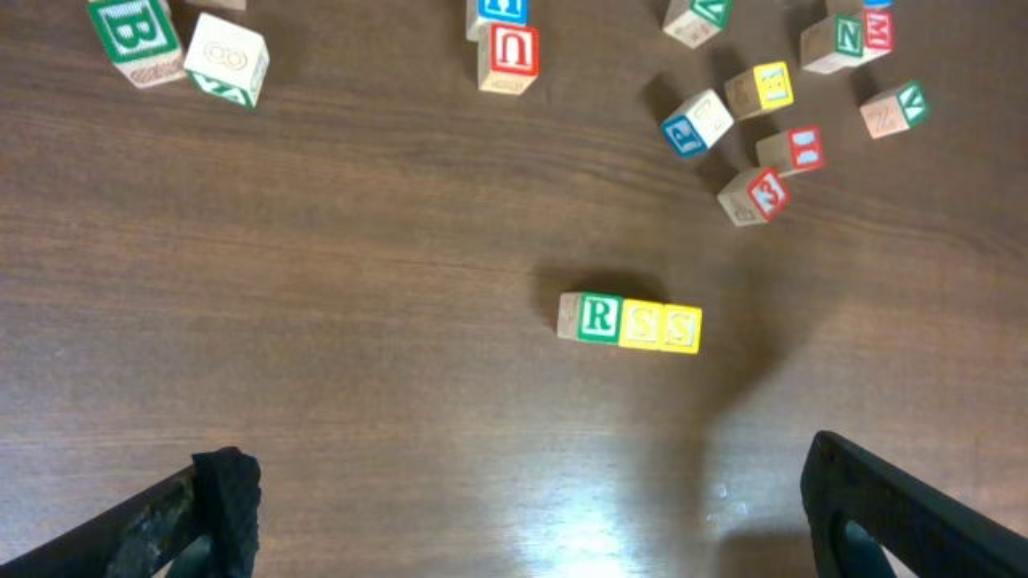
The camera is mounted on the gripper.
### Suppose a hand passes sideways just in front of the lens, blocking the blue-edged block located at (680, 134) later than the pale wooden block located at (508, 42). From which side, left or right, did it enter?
left

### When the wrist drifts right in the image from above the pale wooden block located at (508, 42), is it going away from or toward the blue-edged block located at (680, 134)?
toward

